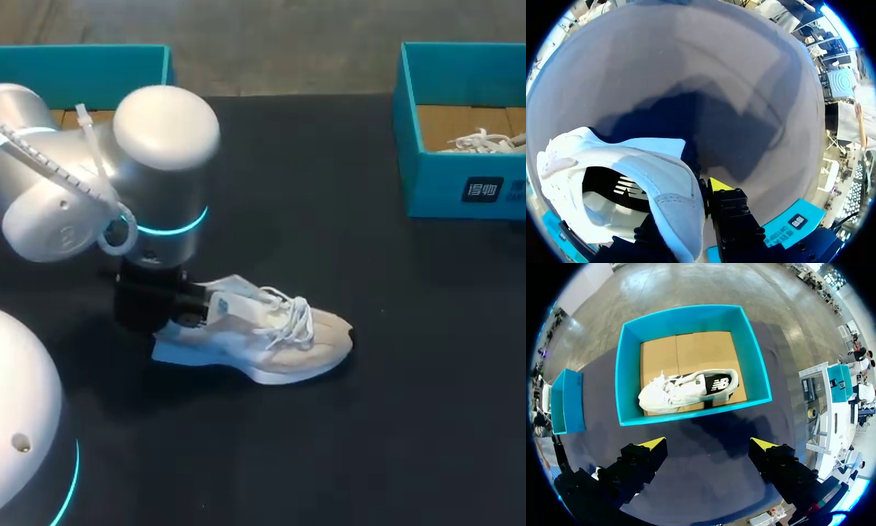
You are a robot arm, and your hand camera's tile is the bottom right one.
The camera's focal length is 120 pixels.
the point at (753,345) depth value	0.267 metres
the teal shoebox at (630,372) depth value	0.285 metres
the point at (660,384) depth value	0.269 metres
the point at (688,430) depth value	0.357 metres
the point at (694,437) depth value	0.356 metres
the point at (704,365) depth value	0.377 metres
